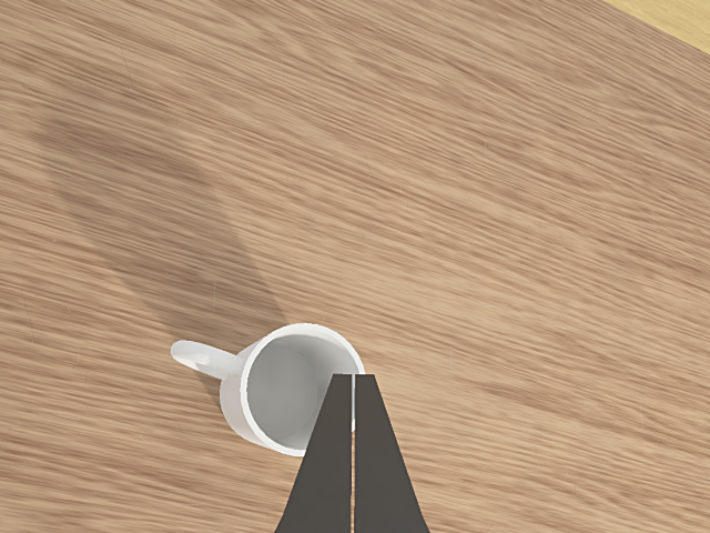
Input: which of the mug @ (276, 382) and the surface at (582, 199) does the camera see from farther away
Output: surface at (582, 199)
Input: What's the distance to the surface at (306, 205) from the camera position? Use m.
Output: 0.417
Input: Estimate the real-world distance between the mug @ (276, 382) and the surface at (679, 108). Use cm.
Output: 48.0
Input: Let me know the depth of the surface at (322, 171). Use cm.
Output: 42.7
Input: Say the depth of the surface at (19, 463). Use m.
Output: 0.324
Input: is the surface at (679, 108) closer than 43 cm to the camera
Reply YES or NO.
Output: NO
